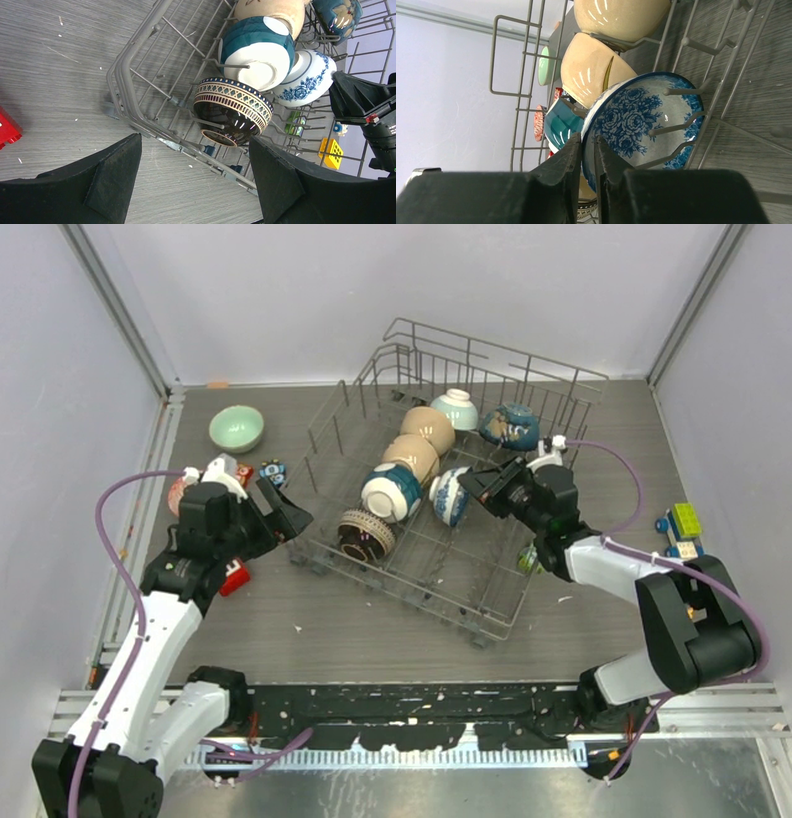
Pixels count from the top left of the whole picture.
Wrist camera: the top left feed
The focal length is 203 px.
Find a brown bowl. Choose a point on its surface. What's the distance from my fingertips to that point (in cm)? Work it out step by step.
Where the fingertips would meet: at (194, 137), depth ~ 14.9 cm
Brown bowl: at (232, 111), depth ~ 23.5 cm
Forward = object depth - fingertip depth = 23.5 - 14.9 = 8.6 cm
Right of the fingertips ~ 4.3 cm
Down from the fingertips ~ -2.0 cm
Distance = sqrt(forward**2 + right**2 + down**2) = sqrt(8.6**2 + 4.3**2 + (-2.0)**2) = 9.8 cm
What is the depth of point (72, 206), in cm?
6.7
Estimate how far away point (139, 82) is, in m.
0.296
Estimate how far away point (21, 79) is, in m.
0.220
